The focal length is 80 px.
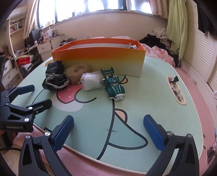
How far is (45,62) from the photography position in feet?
1.01

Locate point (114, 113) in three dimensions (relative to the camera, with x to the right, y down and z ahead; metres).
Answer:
(0.010, 0.040, 0.143)

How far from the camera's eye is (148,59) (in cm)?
32.7

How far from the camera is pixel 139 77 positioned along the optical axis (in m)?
0.22

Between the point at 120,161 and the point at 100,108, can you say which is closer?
the point at 120,161

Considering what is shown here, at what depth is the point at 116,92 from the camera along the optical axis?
0.15 metres

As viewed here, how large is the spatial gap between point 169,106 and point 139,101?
0.08 m

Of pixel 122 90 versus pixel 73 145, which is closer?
pixel 73 145

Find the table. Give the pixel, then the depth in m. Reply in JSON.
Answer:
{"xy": [142, 101], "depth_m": 0.161}

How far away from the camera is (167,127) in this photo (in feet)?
0.38

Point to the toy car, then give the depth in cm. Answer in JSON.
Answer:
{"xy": [114, 86], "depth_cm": 16.2}

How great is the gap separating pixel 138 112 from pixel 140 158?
3.32 inches

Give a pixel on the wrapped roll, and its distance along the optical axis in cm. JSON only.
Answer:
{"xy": [91, 80], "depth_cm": 17.1}

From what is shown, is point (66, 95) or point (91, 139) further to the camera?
point (66, 95)

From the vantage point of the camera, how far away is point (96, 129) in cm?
12.1

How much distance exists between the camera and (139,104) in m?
0.16

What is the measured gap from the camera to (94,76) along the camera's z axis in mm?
174

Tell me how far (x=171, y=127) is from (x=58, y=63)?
1.016 ft

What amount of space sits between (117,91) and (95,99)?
0.05 m

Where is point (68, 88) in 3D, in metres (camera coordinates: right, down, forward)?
(-0.097, -0.006, 0.186)
